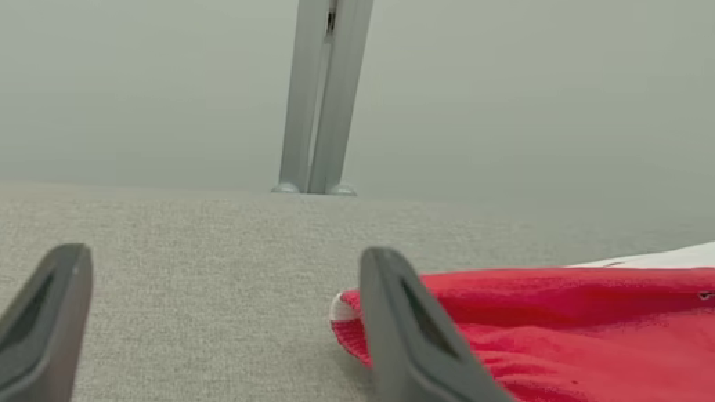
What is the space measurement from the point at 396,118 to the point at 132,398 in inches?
23.38

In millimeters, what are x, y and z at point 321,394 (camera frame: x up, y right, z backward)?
(-85, -16, -298)

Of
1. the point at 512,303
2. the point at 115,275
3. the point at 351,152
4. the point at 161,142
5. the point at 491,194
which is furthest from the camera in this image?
the point at 491,194

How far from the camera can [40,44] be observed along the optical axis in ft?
2.257

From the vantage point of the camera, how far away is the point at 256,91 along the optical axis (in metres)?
0.770

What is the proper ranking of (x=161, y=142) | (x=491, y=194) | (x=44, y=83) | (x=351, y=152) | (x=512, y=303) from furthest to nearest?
(x=491, y=194) > (x=351, y=152) > (x=161, y=142) > (x=44, y=83) > (x=512, y=303)

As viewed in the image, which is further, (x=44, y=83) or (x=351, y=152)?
(x=351, y=152)

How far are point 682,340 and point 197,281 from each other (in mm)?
237

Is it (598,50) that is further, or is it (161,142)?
(598,50)

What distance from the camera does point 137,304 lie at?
1.090 feet

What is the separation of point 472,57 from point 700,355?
52.8 centimetres

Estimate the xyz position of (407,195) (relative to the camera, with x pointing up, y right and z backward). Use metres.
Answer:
(0.007, 0.058, -0.873)

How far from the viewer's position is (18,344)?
0.077 m

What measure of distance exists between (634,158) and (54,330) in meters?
0.914

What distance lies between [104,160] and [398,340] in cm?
73.8

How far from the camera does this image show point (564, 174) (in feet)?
2.969

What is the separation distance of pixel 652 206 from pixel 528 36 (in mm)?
298

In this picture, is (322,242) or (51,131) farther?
(51,131)

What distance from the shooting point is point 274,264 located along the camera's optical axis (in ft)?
1.286

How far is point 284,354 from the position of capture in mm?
317

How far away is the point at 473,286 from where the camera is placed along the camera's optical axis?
12.58 inches

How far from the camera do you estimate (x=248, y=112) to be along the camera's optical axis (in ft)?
2.552

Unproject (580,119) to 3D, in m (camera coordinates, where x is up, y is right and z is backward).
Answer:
(0.095, 0.255, -0.872)
